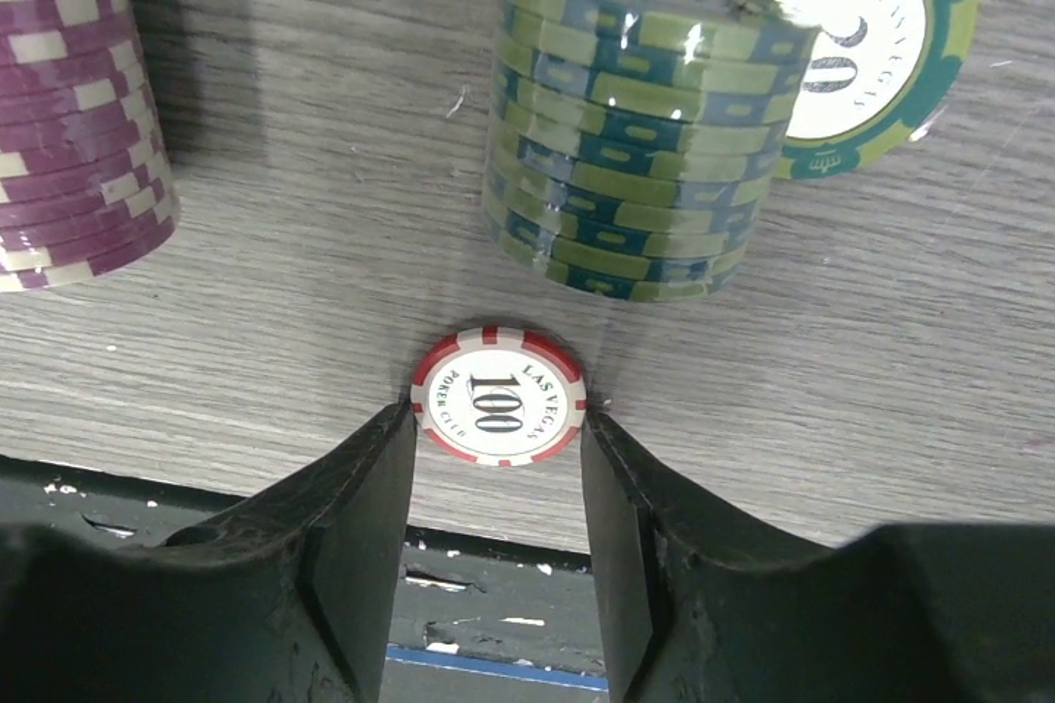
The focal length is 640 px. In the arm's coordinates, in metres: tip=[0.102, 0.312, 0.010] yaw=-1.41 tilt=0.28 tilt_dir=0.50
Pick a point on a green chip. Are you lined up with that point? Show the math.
Green chip: pixel (674, 69)
Going straight down, the gripper lands at: (494, 425)
Gap right in the image ≈ 0.024 m
Gap up in the image ≈ 0.086 m
Image right, in the arm's axes = (cos(yaw), sin(yaw)) = (cos(-1.41), sin(-1.41)) = (0.160, -0.987)
Image up, in the arm's axes = (-sin(yaw), cos(yaw)) = (0.987, 0.160)
Move = gap right × image right + gap up × image up = 0.024 × (0.160, -0.987) + 0.086 × (0.987, 0.160) = (0.089, -0.010) m
Target = tip + move = (0.102, 0.312) + (0.089, -0.010) = (0.191, 0.302) m
Distance to move = √(0.089² + (-0.010)²) = 0.090 m
Lined up (within 0.02 m)? 0.090 ≥ 0.02, so no
